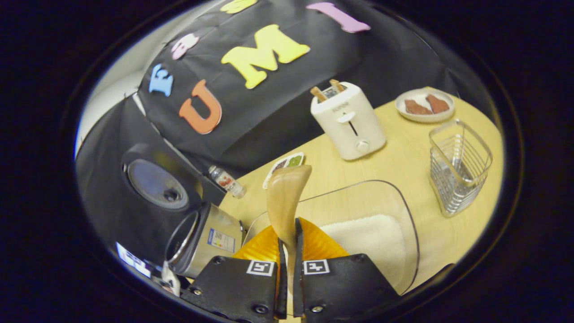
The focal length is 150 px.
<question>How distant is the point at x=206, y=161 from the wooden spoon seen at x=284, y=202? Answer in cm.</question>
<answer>100.7 centimeters</answer>
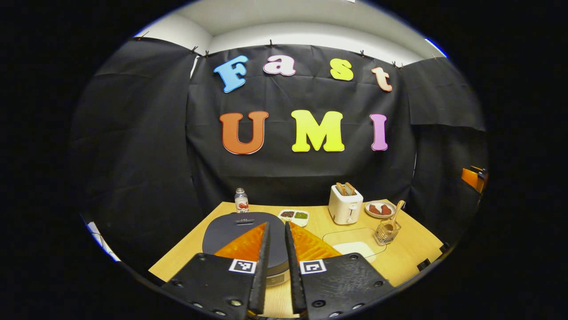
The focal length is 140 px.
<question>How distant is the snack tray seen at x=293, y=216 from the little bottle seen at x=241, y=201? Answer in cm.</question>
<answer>26.1 centimeters</answer>
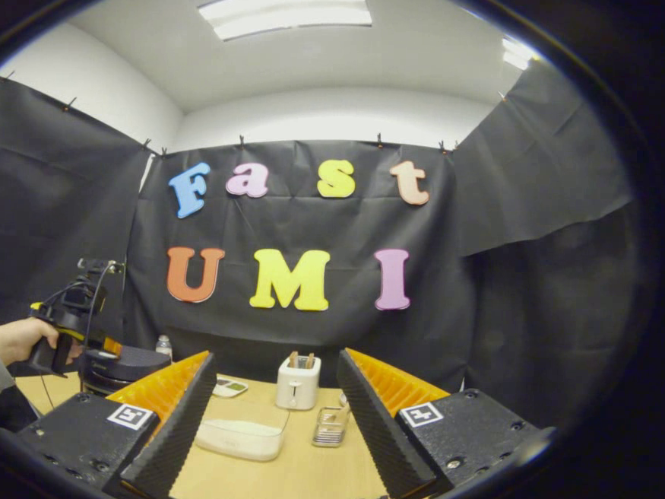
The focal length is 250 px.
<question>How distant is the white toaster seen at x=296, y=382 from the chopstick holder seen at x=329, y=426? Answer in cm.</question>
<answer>23.1 centimeters</answer>
